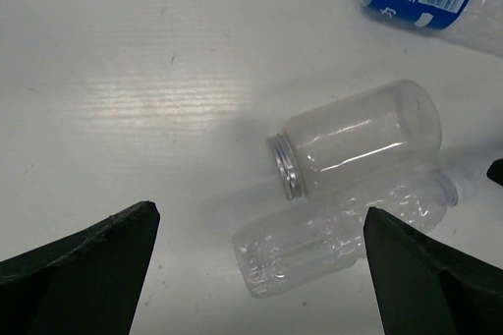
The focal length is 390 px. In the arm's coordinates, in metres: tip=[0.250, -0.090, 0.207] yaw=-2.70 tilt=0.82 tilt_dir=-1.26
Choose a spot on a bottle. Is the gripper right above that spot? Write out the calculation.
Bottle: pixel (492, 5)
Going straight down, the gripper lands at: (238, 171)
Offset right in the picture ≈ 0.195 m
Offset up in the picture ≈ 0.134 m
Picture right, in the arm's axes = (cos(yaw), sin(yaw)) = (cos(-2.70), sin(-2.70)) = (-0.904, -0.427)
Picture up, in the arm's axes = (-sin(yaw), cos(yaw)) = (0.427, -0.904)
Move = offset right × picture right + offset up × picture up = 0.195 × (-0.904, -0.427) + 0.134 × (0.427, -0.904) = (-0.119, -0.204) m
Target = tip + move = (0.250, -0.090) + (-0.119, -0.204) = (0.131, -0.294) m
Distance to move = √((-0.119)² + (-0.204)²) = 0.236 m
Lined up (within 0.02 m)? 0.236 ≥ 0.02, so no
